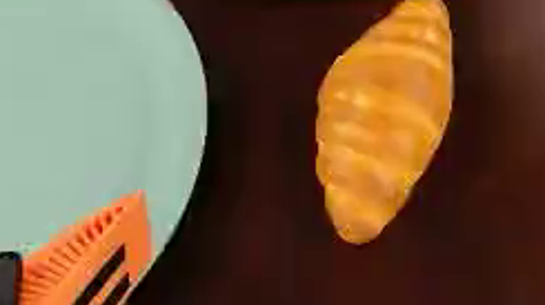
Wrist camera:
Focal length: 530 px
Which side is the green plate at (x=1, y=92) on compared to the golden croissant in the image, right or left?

left

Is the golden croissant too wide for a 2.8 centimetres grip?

yep

